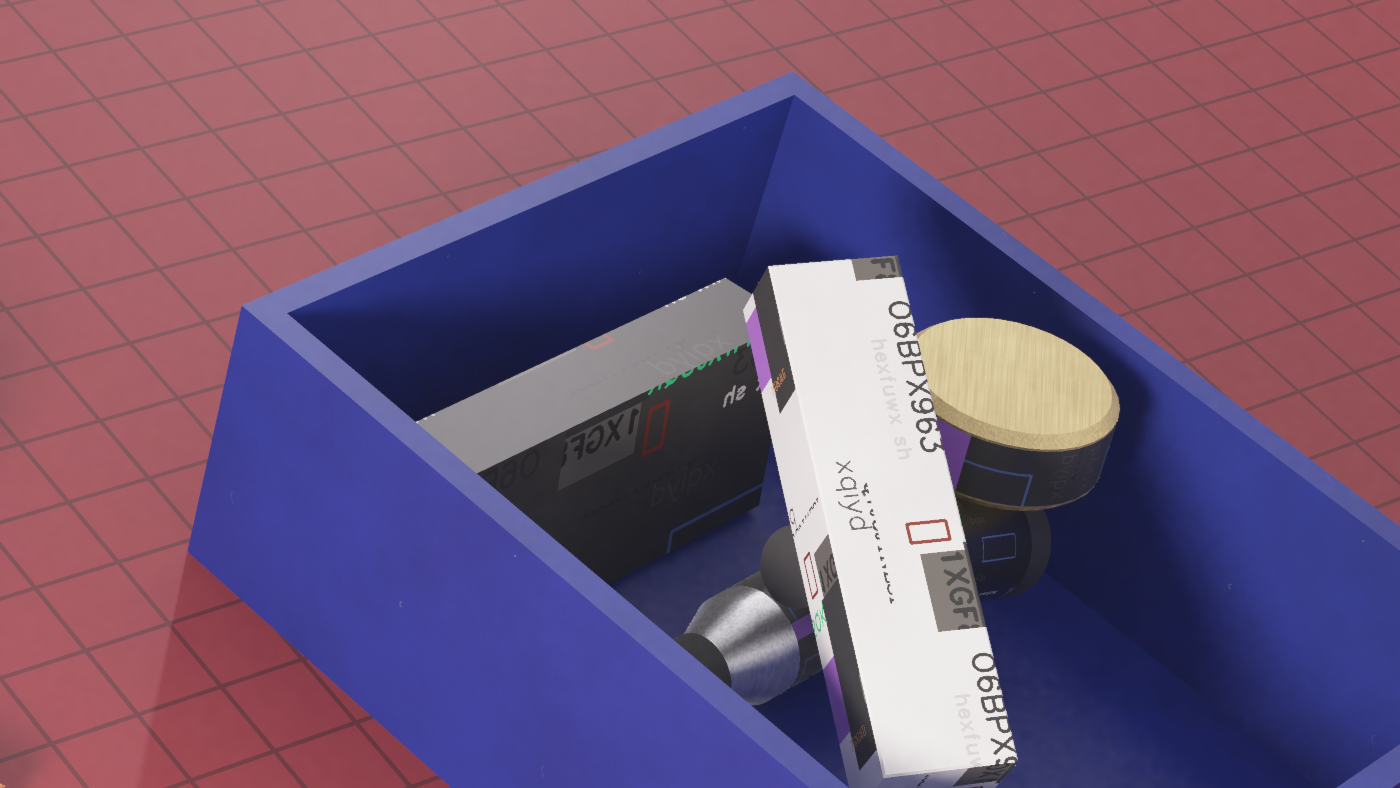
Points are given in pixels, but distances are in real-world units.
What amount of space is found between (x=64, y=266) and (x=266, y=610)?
0.687ft

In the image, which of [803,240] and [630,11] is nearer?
[803,240]

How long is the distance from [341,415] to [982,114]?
0.532 m

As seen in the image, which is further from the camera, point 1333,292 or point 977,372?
point 1333,292

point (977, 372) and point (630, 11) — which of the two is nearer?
point (977, 372)

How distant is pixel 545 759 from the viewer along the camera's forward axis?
1.477 m

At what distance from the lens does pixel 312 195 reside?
176.8cm

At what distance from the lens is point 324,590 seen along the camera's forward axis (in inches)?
60.29

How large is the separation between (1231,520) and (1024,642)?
9.9 centimetres

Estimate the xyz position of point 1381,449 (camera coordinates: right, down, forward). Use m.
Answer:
(0.292, 0.024, 1.812)

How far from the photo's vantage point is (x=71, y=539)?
157.1 centimetres

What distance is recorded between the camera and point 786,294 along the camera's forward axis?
1.493 metres

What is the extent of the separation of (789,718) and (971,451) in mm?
124

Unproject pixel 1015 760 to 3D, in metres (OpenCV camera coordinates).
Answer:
(0.108, 0.125, 1.440)

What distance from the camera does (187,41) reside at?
183.1cm

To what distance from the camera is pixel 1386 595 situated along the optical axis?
157.2 centimetres

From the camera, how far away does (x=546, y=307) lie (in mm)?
1649
